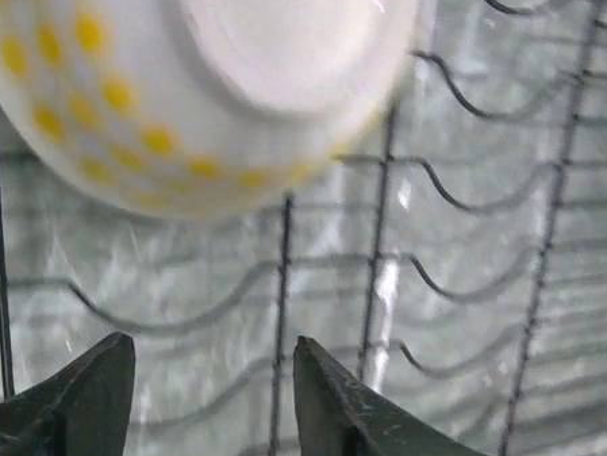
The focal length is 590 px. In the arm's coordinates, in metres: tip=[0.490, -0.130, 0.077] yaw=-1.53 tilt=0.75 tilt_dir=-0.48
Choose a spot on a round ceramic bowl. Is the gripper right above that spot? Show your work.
Round ceramic bowl: pixel (196, 66)
Where the gripper would land: (145, 284)
Offset right in the image ≈ -0.011 m (measured parallel to the ground, though from here the point appears right of the landing spot)
Offset up in the image ≈ 0.065 m
Image right, in the arm's axes = (cos(yaw), sin(yaw)) = (cos(-1.53), sin(-1.53)) = (0.041, -0.999)
Image up, in the arm's axes = (-sin(yaw), cos(yaw)) = (0.999, 0.041)
Move = offset right × image right + offset up × image up = -0.011 × (0.041, -0.999) + 0.065 × (0.999, 0.041) = (0.064, 0.014) m
Target = tip + move = (0.490, -0.130) + (0.064, 0.014) = (0.554, -0.116) m
Length of the move = √(0.064² + 0.014²) = 0.066 m
Lined up (within 0.02 m)? 0.066 ≥ 0.02, so no
